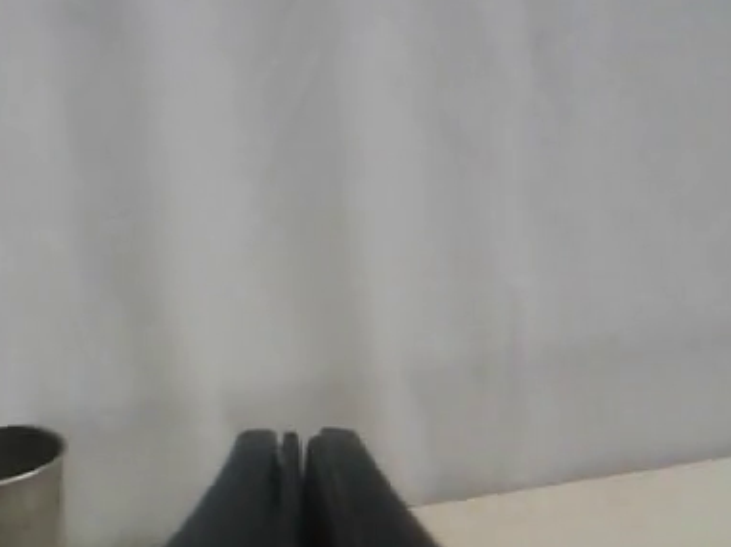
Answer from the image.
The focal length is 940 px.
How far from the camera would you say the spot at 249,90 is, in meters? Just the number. 0.663
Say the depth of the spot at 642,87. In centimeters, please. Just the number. 78.2
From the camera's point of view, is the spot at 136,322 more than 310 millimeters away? Yes
